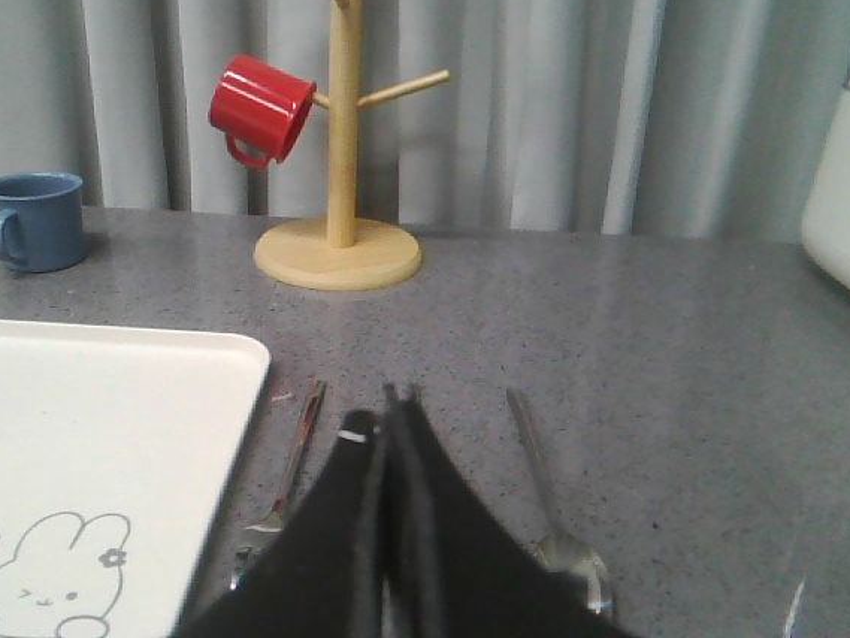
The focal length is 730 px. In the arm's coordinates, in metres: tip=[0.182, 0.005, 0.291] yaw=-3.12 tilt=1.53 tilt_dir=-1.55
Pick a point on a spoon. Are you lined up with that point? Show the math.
Spoon: at (553, 511)
Going straight down, the gripper lands: below the image
Error right in the image ≈ 0.079 m
Error up in the image ≈ 0.197 m
Image right, in the arm's axes = (cos(yaw), sin(yaw)) = (cos(-3.12), sin(-3.12)) = (-1.000, -0.022)
Image up, in the arm's axes = (-sin(yaw), cos(yaw)) = (0.022, -1.000)
Move = error right × image right + error up × image up = 0.079 × (-1.000, -0.022) + 0.197 × (0.022, -1.000) = (-0.075, -0.199) m
Target = tip + move = (0.182, 0.005) + (-0.075, -0.199) = (0.107, -0.194) m
Length of the move = √((-0.075)² + (-0.199)²) = 0.213 m
Lined up (within 0.02 m)? 0.213 ≥ 0.02, so no
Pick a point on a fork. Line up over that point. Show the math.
Fork: at (290, 466)
Going straight down, the gripper lands: below the image
Error right in the image ≈ -0.054 m
Error up in the image ≈ 0.224 m
Image right, in the arm's axes = (cos(yaw), sin(yaw)) = (cos(-3.12), sin(-3.12)) = (-1.000, -0.022)
Image up, in the arm's axes = (-sin(yaw), cos(yaw)) = (0.022, -1.000)
Move = error right × image right + error up × image up = -0.054 × (-1.000, -0.022) + 0.224 × (0.022, -1.000) = (0.059, -0.223) m
Target = tip + move = (0.182, 0.005) + (0.059, -0.223) = (0.241, -0.218) m
Length of the move = √(0.059² + (-0.223)²) = 0.231 m
Lined up before moving (within 0.02 m)? 0.231 ≥ 0.02, so no
